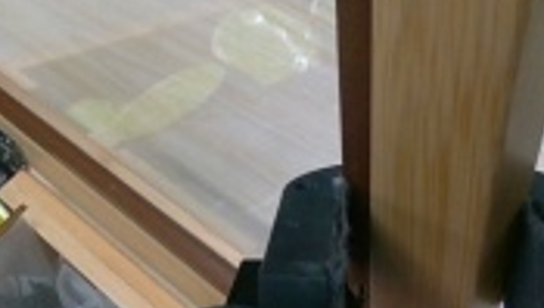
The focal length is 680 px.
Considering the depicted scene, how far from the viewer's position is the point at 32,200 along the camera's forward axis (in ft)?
0.730

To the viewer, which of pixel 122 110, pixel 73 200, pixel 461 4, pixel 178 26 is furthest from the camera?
pixel 178 26

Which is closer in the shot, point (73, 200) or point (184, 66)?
point (73, 200)

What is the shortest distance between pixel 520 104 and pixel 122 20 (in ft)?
1.131

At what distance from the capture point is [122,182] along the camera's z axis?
0.195m

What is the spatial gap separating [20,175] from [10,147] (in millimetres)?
10

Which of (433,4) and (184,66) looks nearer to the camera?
(433,4)

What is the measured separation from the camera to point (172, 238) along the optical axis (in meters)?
0.181

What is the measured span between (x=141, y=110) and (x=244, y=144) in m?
0.061

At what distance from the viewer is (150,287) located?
7.55 inches

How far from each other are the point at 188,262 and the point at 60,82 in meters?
0.223

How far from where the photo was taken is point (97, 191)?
0.652ft

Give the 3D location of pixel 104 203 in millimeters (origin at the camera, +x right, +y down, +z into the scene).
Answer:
(-46, 14, 198)

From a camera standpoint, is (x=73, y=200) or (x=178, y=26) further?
(x=178, y=26)

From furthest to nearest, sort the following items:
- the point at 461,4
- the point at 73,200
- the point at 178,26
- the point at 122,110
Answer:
the point at 178,26, the point at 122,110, the point at 73,200, the point at 461,4

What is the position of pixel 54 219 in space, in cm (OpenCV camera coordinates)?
(-6.5, 2.0, 21.6)

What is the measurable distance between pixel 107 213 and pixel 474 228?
0.140 metres

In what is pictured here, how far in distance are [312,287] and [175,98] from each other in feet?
0.912

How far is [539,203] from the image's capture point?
0.086m

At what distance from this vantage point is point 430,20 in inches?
2.66

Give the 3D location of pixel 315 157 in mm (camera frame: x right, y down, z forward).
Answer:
(20, 2, 299)

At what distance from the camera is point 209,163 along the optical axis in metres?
0.311

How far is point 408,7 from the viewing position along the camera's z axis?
6.8 cm
